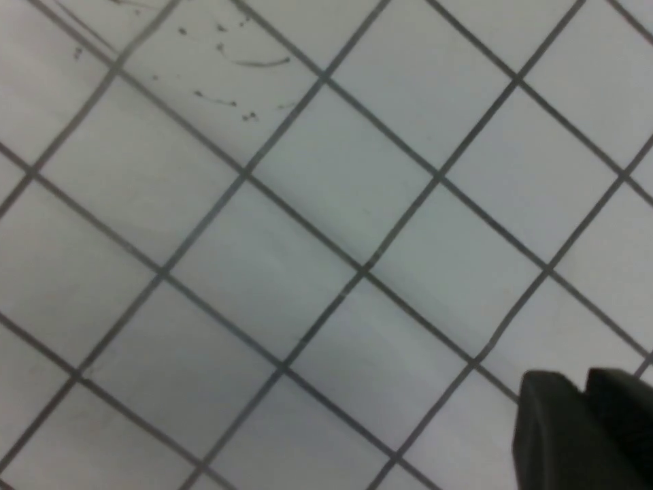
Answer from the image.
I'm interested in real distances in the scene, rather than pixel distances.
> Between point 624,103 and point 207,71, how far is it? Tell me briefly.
Between point 207,71 and point 624,103, the distance is 5.3 inches.
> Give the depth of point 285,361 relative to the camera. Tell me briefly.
The camera is separated from point 285,361 by 7.7 inches.
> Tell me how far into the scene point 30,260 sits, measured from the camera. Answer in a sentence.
The estimated depth of point 30,260 from the camera is 7.5 inches.
